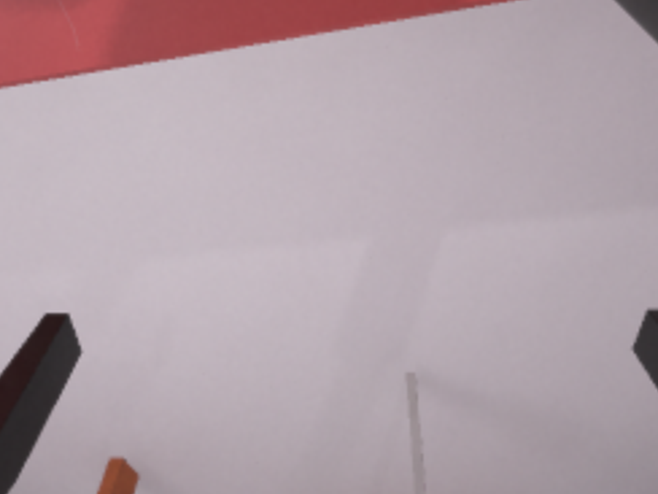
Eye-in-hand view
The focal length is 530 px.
Q1. What's the additional depth of the point at (187, 422) compared with the point at (640, 176)?
A1. About 0.98 m

Q2. please estimate depth for the point at (513, 144)
A2. About 1.19 m

Q3. Give the depth of the point at (411, 287) relative to the camera.
A3. About 1.57 m

Q4. Quick one: the point at (529, 93) nearer the lens than the point at (435, 295)? Write 1 for yes and 0 for no.
A4. 1

Q5. How far into the scene is the point at (368, 157), counting from the camera?
A5. About 1.24 m

Q6. Kindly provide the distance between the point at (529, 93) and the point at (368, 157).
A6. About 0.38 m

